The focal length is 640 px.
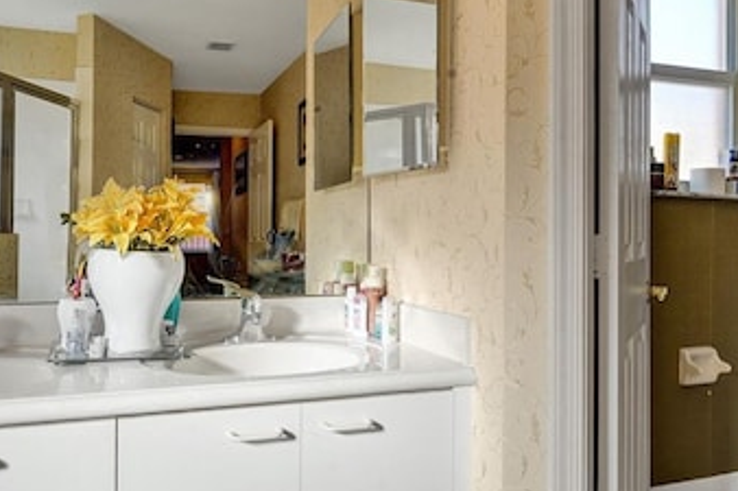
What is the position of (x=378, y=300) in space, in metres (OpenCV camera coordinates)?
(0.02, 0.15, 1.81)

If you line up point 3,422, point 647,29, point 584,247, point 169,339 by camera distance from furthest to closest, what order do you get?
point 647,29, point 169,339, point 584,247, point 3,422

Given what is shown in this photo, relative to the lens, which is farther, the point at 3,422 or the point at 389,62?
the point at 389,62

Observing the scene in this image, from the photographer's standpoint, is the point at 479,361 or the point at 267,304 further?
the point at 267,304

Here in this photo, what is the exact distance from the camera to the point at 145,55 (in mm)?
1743

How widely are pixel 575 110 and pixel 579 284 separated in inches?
14.0

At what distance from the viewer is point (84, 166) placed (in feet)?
5.43

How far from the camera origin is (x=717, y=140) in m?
2.77

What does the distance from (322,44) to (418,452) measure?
1.22 meters

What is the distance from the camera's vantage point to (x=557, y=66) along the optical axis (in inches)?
53.0

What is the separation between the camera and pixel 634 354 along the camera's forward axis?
65.3 inches

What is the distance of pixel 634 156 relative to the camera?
168 cm

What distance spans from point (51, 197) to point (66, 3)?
0.53m

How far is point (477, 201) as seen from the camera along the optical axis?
151cm

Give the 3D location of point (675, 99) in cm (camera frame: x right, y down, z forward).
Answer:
(122, -59, 270)

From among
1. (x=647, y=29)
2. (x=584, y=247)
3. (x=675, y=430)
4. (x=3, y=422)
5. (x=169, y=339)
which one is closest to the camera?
(x=3, y=422)

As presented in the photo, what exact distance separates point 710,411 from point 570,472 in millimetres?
1566

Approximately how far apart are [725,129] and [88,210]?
252 cm

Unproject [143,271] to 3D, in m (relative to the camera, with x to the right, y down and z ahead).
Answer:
(-0.53, 0.06, 1.46)

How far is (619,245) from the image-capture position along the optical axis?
143 cm

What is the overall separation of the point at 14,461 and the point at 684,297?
7.58ft

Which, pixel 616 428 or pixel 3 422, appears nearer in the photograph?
pixel 3 422

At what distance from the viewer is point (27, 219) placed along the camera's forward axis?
1.60 m
